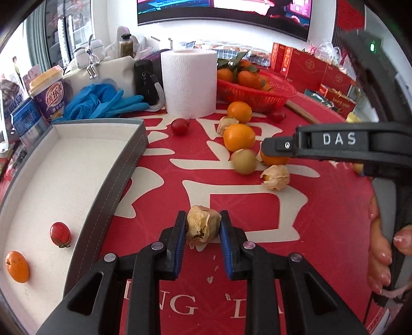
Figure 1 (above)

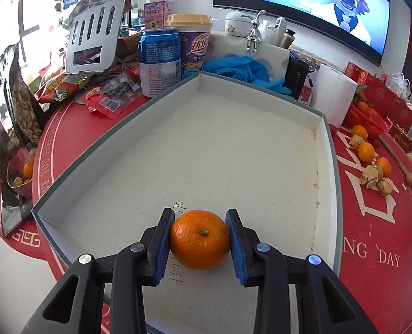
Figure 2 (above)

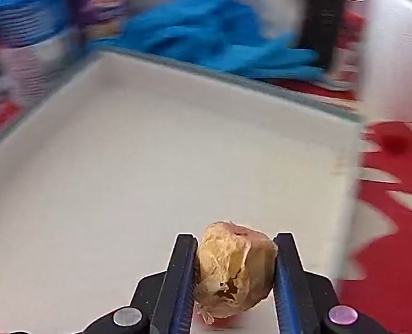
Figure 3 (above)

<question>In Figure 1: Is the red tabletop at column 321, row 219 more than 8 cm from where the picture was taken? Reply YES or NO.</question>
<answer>YES</answer>
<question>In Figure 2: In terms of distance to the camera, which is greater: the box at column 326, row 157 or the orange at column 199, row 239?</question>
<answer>the box</answer>
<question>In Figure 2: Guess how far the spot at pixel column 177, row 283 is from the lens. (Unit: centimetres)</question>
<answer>9.7 cm</answer>
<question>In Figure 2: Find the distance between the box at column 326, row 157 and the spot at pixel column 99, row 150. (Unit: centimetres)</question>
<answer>23.1 cm</answer>
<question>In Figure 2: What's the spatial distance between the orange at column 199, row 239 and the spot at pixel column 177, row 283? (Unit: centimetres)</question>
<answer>4.2 cm</answer>
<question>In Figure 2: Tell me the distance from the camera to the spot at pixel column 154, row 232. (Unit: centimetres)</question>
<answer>8.9 cm</answer>
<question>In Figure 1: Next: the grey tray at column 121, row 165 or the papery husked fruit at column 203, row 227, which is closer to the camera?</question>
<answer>the papery husked fruit</answer>
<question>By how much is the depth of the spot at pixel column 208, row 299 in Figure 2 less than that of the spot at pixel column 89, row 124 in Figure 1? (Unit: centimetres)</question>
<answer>8.5 cm</answer>
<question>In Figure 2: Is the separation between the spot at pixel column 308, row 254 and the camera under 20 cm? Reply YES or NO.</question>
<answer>YES</answer>
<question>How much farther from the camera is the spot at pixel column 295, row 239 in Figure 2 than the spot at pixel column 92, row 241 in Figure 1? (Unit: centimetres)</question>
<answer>2.9 cm</answer>
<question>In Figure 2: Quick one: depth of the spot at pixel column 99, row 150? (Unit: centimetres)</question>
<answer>14.2 cm</answer>
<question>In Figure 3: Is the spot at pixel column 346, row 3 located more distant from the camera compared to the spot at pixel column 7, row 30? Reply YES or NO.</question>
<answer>YES</answer>
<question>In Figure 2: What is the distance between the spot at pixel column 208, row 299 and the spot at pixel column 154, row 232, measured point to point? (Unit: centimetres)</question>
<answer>5.9 cm</answer>
